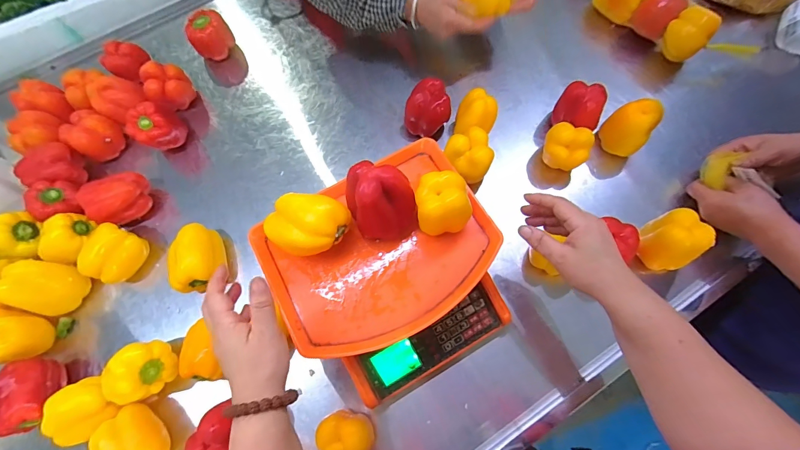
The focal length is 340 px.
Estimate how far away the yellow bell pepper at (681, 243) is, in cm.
49.7
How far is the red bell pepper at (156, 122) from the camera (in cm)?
62.7
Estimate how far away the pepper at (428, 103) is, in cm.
60.7
